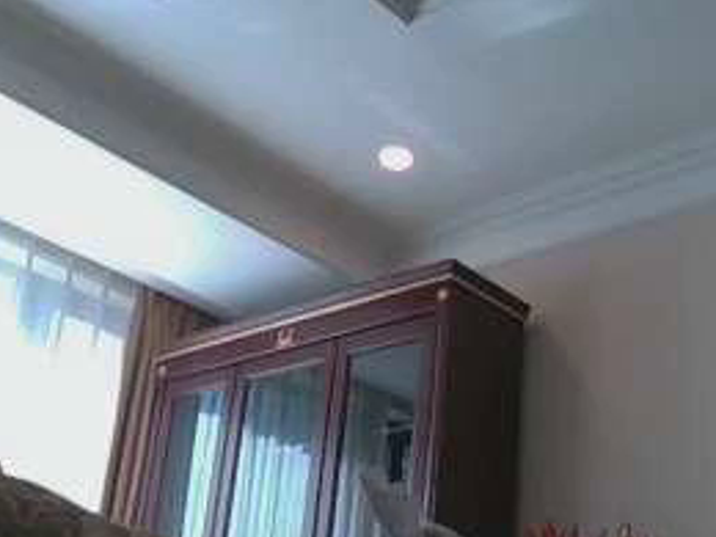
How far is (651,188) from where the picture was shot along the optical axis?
10.941ft

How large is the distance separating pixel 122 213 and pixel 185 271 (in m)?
0.451

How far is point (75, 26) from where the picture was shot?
10.173ft

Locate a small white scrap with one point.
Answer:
(397,516)

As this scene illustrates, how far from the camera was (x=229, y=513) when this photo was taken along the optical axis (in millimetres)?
3520

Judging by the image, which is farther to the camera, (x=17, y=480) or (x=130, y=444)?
(x=130, y=444)

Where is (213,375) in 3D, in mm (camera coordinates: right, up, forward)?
(-521, -390, 3869)

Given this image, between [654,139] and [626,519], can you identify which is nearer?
[626,519]

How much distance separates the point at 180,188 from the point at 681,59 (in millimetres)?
1543

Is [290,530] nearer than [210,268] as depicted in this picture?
Yes

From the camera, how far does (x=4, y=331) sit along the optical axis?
12.664 ft

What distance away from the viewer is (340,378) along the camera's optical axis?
3.375 meters

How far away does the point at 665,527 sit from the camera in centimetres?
284.1

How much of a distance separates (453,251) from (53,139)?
140.6 cm

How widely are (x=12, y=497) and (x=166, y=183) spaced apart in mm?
1712

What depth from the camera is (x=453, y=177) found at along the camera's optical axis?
11.822ft

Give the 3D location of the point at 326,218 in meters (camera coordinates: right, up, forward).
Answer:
(-0.112, 0.172, 3.858)

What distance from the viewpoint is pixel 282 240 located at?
368.8 cm
